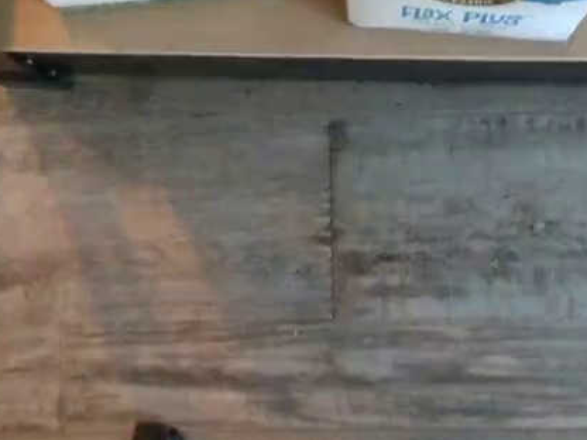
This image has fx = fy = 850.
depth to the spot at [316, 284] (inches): 22.0
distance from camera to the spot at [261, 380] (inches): 22.1
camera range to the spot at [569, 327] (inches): 21.3
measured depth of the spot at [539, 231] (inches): 21.4
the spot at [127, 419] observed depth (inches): 22.5
